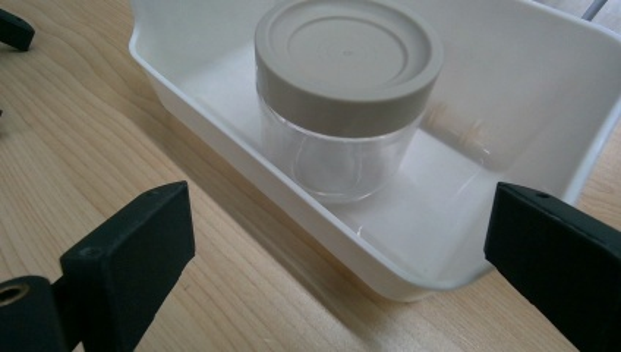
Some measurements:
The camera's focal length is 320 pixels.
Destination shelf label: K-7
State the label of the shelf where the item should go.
Shelf K-7
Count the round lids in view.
There is one round lid.
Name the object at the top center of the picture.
It is a clear jar with a greyish-beige lid.
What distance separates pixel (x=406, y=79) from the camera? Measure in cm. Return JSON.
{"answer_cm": 12.4}
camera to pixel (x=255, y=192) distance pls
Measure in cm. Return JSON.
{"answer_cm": 19.4}
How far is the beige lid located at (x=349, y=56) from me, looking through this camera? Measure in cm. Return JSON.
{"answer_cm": 13.6}
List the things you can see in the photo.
A clear jar with a greyish-beige lid, a white tray, a light wood-grain table and black gripper fingers are in view.
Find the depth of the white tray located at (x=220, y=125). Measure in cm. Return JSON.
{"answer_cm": 15.5}
